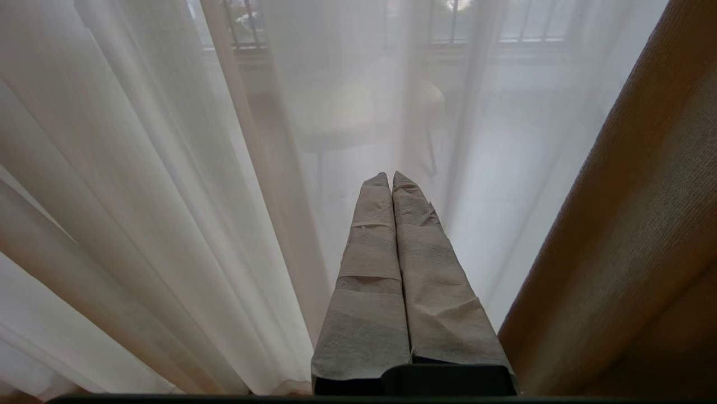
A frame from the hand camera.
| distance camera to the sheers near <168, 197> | 48.7 cm |
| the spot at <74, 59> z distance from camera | 35.8 cm |
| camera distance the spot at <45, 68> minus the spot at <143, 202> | -12.2 cm |
